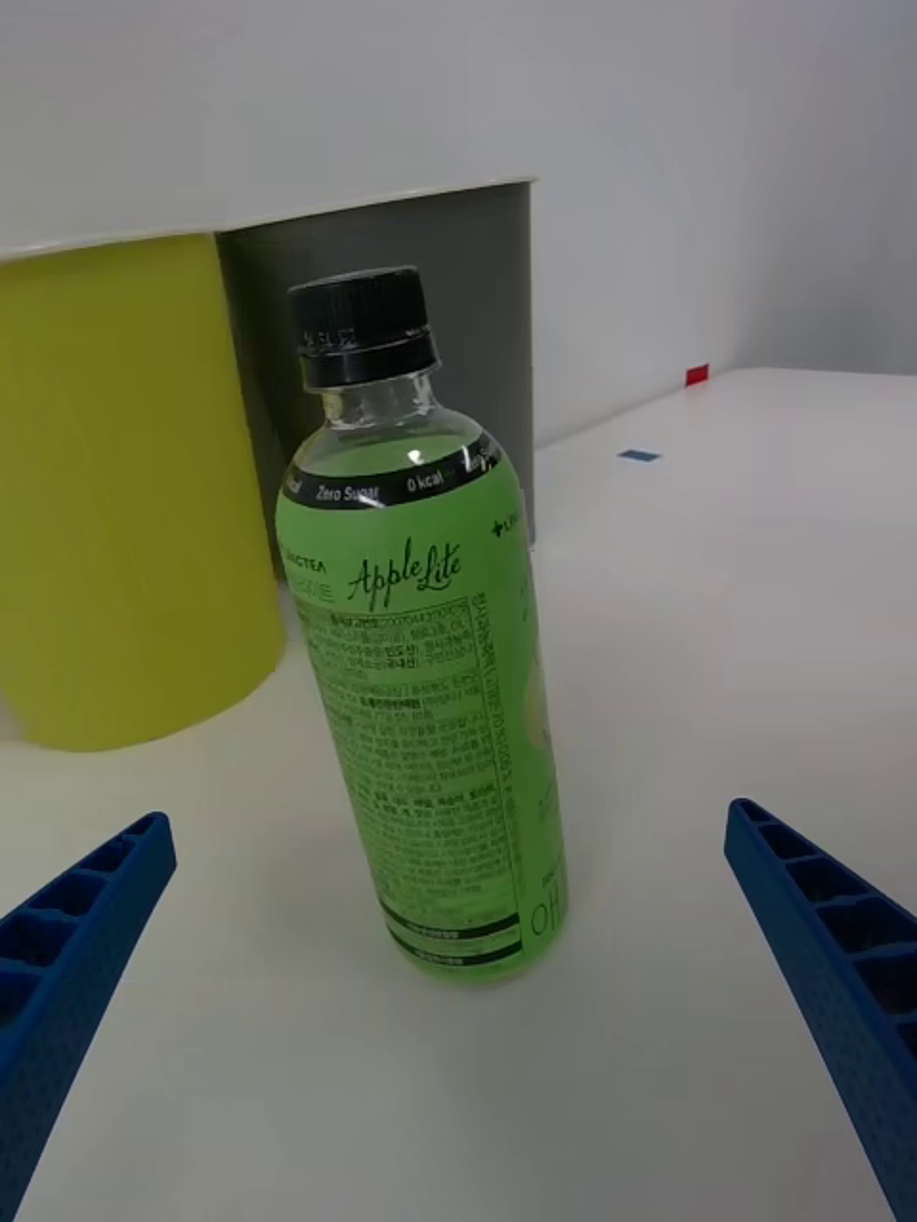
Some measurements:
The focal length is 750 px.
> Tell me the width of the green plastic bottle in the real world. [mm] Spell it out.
fifty-nine millimetres
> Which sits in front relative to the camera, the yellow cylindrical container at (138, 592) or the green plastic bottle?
the green plastic bottle
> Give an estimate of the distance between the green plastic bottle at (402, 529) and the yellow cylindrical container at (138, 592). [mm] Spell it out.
two hundred thirty millimetres
